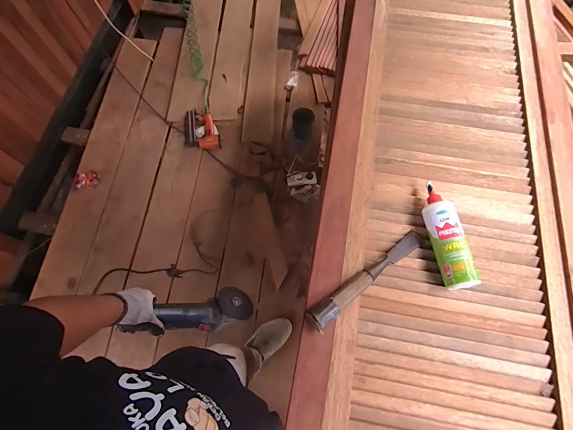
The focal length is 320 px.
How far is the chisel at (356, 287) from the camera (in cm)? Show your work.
Edge pixels: (310, 324), (416, 232)
Real span ≈ 29.4 cm
Span in pixels = √((416 - 310)² + (324 - 232)²) = 140 px
Distance from the camera = focal length · real span / span in pixels = 320 · 29.4 / 140 = 67.2 cm
